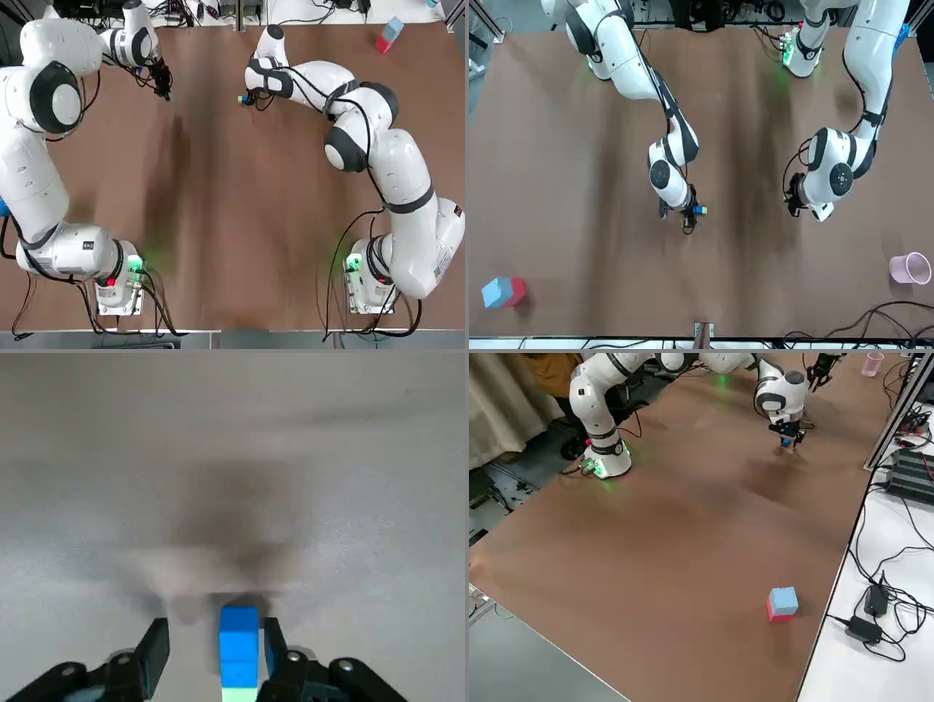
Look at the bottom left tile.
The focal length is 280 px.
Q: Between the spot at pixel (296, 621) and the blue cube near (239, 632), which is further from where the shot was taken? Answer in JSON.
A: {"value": "spot at pixel (296, 621)"}
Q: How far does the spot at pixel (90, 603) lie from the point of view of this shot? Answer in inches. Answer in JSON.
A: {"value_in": 6.1}
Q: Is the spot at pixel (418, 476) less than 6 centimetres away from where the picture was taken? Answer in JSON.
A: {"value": false}
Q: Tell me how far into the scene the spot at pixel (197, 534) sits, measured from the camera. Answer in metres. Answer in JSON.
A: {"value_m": 0.139}
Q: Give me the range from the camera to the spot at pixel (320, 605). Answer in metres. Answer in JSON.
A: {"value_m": 0.152}
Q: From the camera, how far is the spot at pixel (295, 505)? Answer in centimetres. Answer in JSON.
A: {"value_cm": 13.2}
